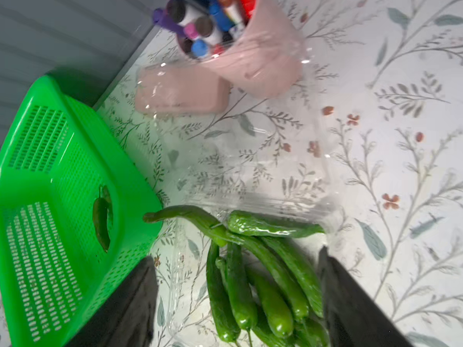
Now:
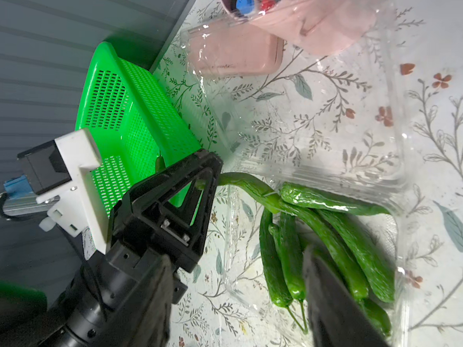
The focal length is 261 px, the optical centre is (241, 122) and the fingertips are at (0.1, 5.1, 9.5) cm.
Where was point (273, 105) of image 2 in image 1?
[220, 142]
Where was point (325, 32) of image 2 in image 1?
[265, 78]
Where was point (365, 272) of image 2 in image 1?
[305, 290]
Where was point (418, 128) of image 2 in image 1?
[339, 157]
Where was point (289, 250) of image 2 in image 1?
[236, 280]
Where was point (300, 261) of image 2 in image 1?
[248, 289]
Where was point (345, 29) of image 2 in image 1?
[281, 77]
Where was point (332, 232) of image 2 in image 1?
[275, 256]
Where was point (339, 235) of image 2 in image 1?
[281, 259]
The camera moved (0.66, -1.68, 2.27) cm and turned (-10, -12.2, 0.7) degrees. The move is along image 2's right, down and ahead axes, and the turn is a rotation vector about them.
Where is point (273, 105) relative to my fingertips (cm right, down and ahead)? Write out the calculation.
In image 1: (220, 142)
Lens distortion: small
With the camera's turn undone = (220, 142) rotated by (10, 12.2, -0.7) degrees = (276, 96)
Disparity in y = 96 - 105 = -9 px, too small to triangulate
Depth by eye ≈ 31.9 cm
Right of the camera = (x - centre x) × depth / focal length = (273 - 241) × 31.9 / 261 = 3.9 cm
Down from the camera = (y - centre y) × depth / focal length = (105 - 122) × 31.9 / 261 = -2.1 cm
Offset = (right, down, depth) - fingertips = (3.9, -2.1, 31.9) - (0.1, 5.1, 9.5) = (3.8, -7.2, 22.4) cm
Is that point where the fingertips would close? no
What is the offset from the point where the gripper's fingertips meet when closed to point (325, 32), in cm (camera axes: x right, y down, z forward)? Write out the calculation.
In image 1: (265, 78)
Lens distortion: small
With the camera's turn undone = (265, 78) rotated by (10, 12.2, -0.7) degrees = (325, 25)
Disparity in y = 25 - 32 = -7 px, too small to triangulate
Depth by eye ≈ 22.0 cm
Right of the camera ≈ 7.1 cm
Down from the camera ≈ -7.1 cm
Offset = (right, down, depth) - fingertips = (7.1, -7.1, 22.0) - (0.1, 5.1, 9.5) = (7.0, -12.2, 12.5) cm
Is that point where the fingertips would close? no
